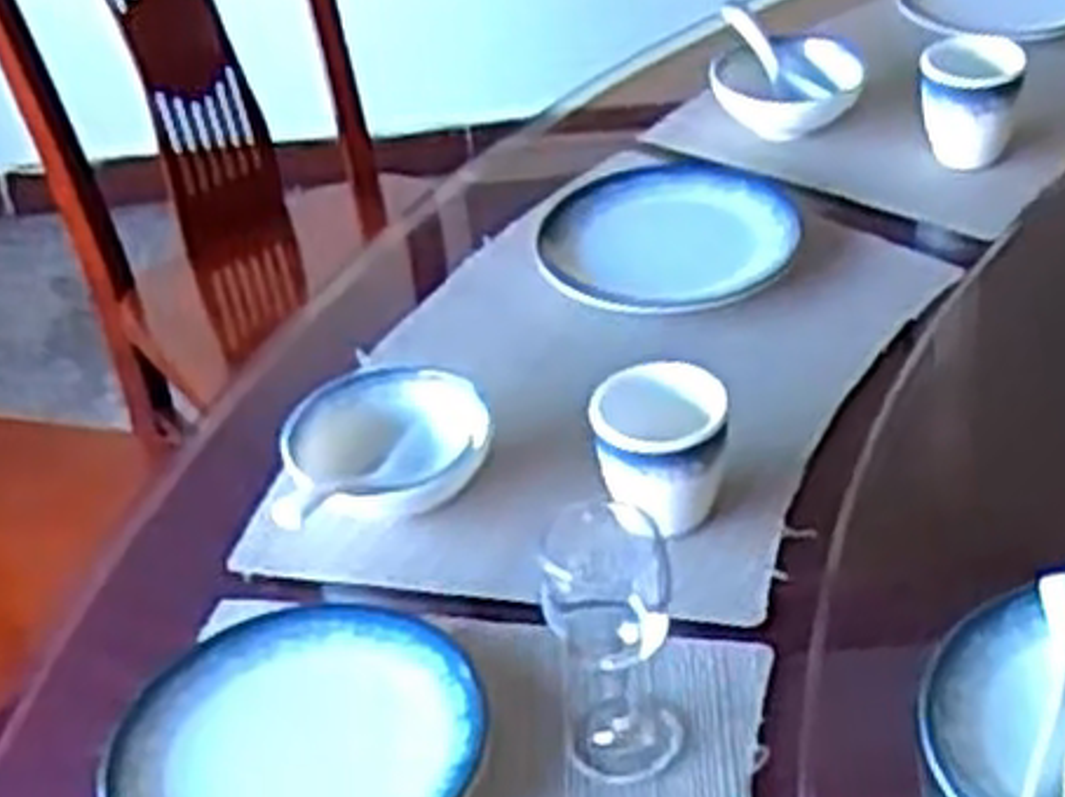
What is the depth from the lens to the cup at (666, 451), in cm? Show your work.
Edges: (669, 360), (669, 541)
Real size parallel to the image plane ≈ 9.8 cm
Size in pixels = 541 − 360 = 181 px
Focal length ≈ 1620 px
Distance from the camera = focal length × real size ÷ size in pixels = 1620 × 9.8 ÷ 181 = 87.7 cm
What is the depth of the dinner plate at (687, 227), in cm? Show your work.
Edges: (536, 235), (802, 235)
Real size parallel to the image plane ≈ 18.3 cm
Size in pixels = 802 − 536 = 266 px
Distance from the camera = focal length × real size ÷ size in pixels = 1620 × 18.3 ÷ 266 = 111.5 cm
